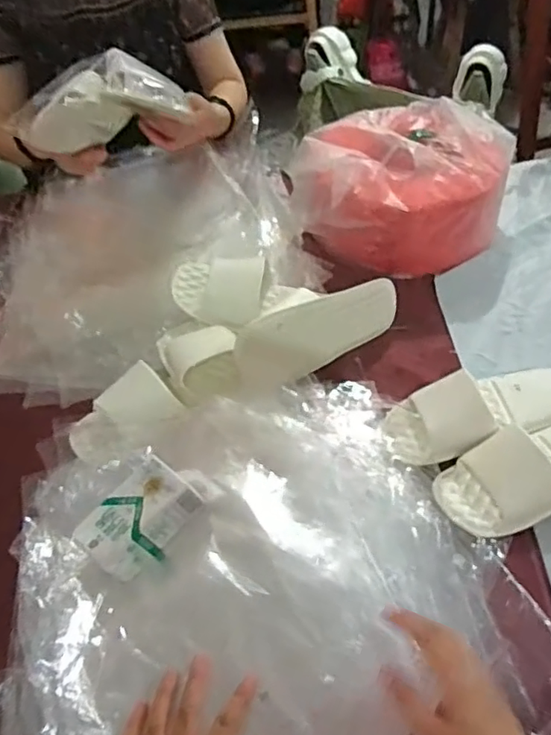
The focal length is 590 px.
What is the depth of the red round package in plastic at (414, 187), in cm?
88.1
